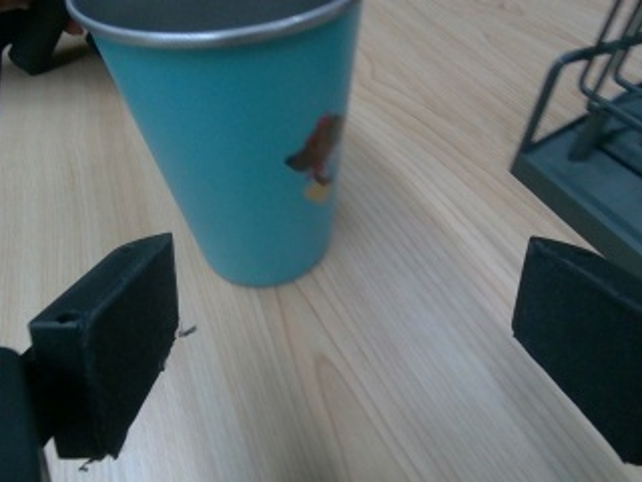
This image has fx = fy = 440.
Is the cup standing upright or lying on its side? Standing upright
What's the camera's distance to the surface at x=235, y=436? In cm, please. 14.8
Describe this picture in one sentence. A teal cup with a silver rim and a small colourful picture on its side stands on a light wood-grain surface between two black gripper fingers, with part of a dark wire rack at the right.
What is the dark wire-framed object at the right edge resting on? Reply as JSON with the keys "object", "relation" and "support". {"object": "dark wire-framed object", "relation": "on", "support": "wood-grain surface"}
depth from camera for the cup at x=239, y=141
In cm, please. 12.3
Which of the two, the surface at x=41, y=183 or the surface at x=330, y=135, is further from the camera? surface at x=41, y=183
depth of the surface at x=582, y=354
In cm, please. 7.8
